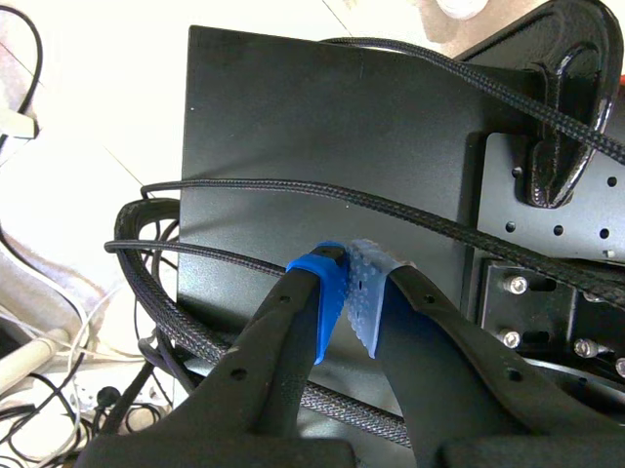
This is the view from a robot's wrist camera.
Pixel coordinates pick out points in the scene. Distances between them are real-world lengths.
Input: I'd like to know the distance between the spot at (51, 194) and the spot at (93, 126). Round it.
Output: Approx. 6 inches
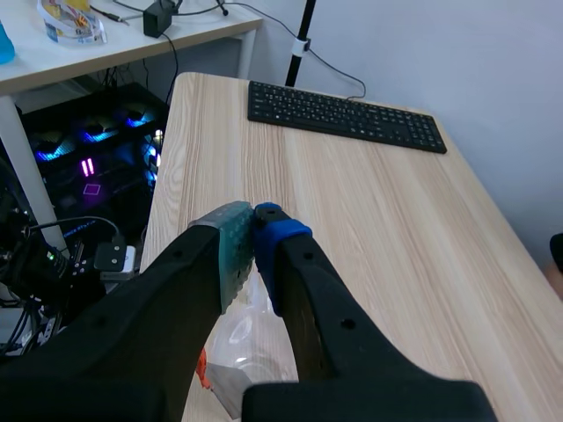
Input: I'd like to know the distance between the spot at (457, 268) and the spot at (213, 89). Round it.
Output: Approx. 21 inches
